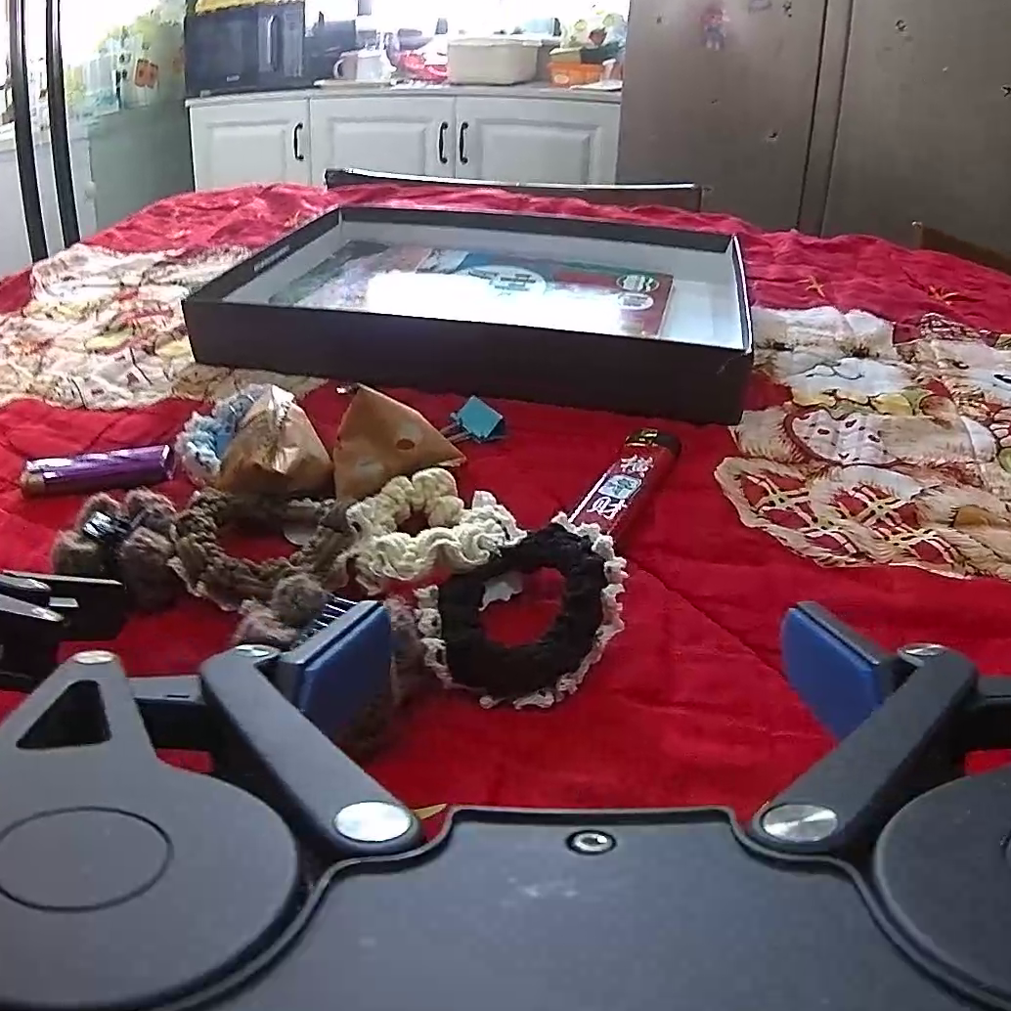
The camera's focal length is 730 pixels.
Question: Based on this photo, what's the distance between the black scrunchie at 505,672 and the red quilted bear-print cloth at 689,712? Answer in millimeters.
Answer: 58 mm

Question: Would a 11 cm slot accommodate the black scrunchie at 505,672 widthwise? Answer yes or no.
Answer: yes

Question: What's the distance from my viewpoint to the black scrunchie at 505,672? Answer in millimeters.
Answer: 206 mm

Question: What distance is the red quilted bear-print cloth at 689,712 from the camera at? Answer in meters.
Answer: 0.210 m

